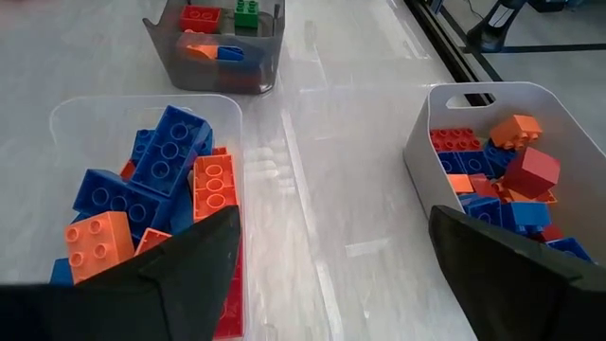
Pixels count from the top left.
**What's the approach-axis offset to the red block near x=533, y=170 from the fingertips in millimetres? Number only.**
158

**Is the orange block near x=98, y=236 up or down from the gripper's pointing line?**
down

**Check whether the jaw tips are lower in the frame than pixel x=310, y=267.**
no

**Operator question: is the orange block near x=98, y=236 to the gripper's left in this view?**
yes

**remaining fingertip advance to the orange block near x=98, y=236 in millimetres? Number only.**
74

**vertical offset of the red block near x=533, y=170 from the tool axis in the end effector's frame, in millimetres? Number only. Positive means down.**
38

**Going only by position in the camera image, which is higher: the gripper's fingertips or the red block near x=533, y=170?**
the red block near x=533, y=170

